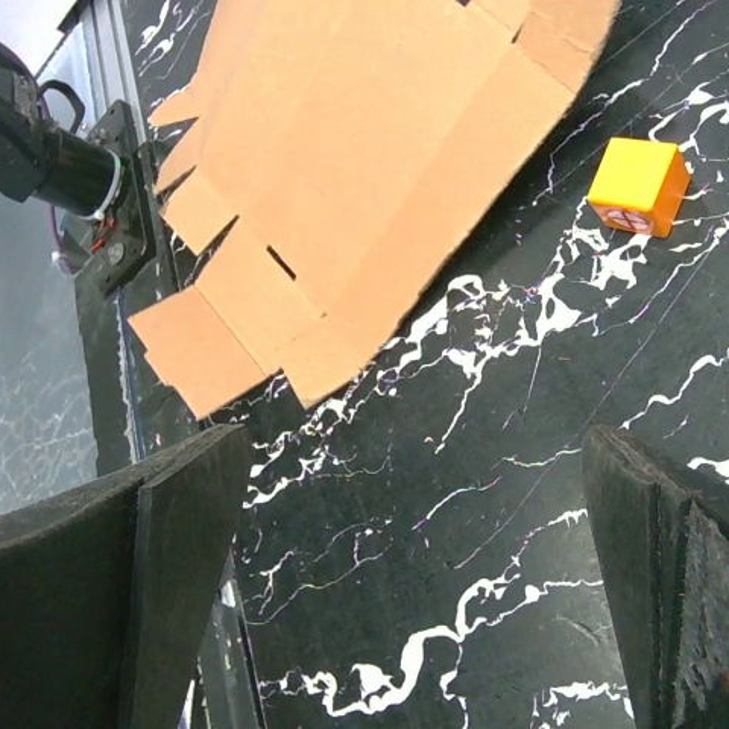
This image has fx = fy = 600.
Would the NumPy slice img[:, img.shape[1] // 2:] include the small orange block at x=643, y=175?

yes

Is the horizontal gap from the small orange block at x=643, y=175 to the right edge bigger than half the image width?

no

